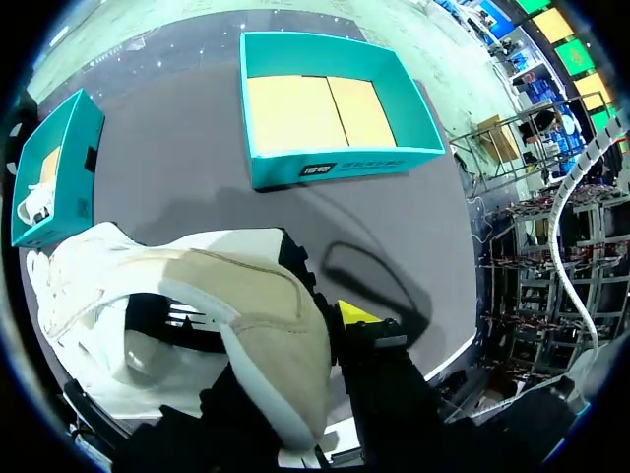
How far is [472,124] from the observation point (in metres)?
2.00

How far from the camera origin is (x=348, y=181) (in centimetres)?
43.2

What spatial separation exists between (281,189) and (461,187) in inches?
22.38

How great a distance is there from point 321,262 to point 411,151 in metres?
0.26

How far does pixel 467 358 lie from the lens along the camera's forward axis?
1548 millimetres

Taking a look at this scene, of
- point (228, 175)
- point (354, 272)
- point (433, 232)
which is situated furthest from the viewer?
point (433, 232)

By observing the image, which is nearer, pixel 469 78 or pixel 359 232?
pixel 359 232

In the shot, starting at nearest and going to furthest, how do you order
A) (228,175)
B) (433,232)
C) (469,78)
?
(228,175), (433,232), (469,78)

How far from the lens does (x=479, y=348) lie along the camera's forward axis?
64.94 inches

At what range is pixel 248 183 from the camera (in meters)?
0.37

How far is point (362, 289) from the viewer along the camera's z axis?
0.42 metres

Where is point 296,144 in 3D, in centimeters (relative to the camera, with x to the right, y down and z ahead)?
(-4.6, -16.7, 39.9)

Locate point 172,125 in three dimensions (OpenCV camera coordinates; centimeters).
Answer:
(-31.5, -21.7, 32.7)

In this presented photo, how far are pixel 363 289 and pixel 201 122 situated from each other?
493 millimetres

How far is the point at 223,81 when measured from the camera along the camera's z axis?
1.206ft

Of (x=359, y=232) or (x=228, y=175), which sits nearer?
(x=228, y=175)

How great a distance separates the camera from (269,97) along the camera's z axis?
391mm

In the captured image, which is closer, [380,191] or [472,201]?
[380,191]

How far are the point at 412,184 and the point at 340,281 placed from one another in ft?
1.00

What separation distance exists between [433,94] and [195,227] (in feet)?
8.50

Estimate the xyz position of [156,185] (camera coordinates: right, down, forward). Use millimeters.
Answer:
(-320, -80, 311)

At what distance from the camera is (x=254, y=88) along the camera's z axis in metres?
0.38

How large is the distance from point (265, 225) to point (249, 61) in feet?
1.19
